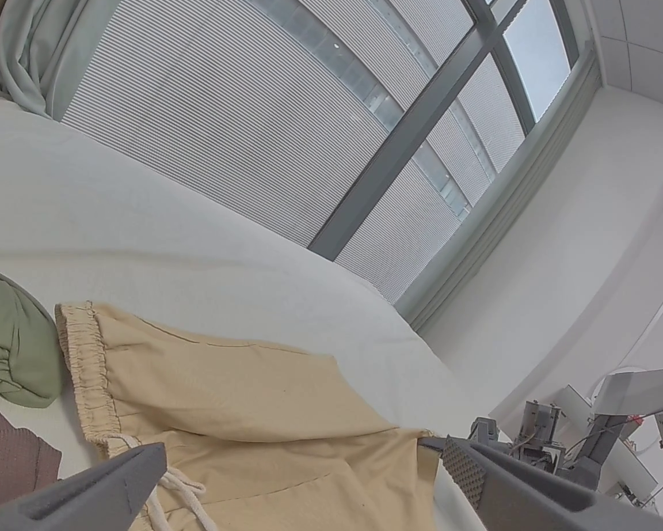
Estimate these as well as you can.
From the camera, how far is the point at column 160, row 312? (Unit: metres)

about 0.35m

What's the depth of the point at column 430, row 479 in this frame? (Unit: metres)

about 0.37m

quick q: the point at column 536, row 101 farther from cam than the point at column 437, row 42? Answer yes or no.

yes

